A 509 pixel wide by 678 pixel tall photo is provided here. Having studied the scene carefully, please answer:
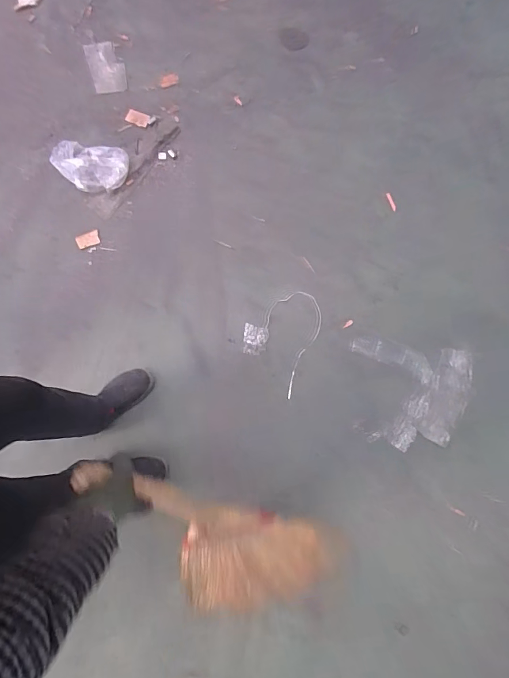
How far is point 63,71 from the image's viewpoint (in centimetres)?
136.2

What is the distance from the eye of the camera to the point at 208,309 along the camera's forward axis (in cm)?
123.3

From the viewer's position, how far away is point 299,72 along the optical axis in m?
1.38

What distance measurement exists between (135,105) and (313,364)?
1133mm

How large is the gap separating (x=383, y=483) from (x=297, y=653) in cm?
50.7

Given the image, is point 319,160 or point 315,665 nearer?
point 315,665

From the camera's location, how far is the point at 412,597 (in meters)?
1.04

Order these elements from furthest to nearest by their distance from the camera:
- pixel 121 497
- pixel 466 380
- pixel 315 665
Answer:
1. pixel 466 380
2. pixel 315 665
3. pixel 121 497

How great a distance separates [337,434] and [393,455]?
18.0cm

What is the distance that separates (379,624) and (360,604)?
0.07 meters

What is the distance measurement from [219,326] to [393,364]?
0.57 m

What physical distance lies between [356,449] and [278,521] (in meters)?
0.32

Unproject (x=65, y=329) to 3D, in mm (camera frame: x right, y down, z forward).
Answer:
(-597, -30, 1188)

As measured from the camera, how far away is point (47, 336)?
3.855ft

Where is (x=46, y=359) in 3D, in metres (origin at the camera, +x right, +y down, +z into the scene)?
(-0.637, 0.063, 1.152)

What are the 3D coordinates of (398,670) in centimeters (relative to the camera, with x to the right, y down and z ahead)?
(37.8, 86.9, 98.7)

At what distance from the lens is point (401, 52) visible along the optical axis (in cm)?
141.5

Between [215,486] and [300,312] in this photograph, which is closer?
[215,486]

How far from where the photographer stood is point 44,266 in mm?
1228

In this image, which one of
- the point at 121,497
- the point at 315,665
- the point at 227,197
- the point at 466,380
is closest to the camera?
the point at 121,497

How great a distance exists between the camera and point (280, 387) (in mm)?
1173

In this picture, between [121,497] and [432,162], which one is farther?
[432,162]

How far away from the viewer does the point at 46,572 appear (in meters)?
0.38
